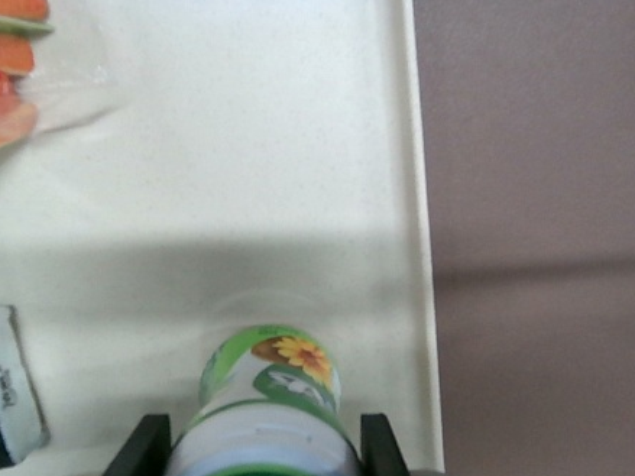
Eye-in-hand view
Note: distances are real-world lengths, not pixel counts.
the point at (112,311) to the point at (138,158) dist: 0.058 m.
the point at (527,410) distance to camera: 0.218 m.
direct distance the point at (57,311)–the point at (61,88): 0.082 m.
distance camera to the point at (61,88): 0.193 m.
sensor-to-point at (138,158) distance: 0.198 m.
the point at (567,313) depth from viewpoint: 0.212 m.
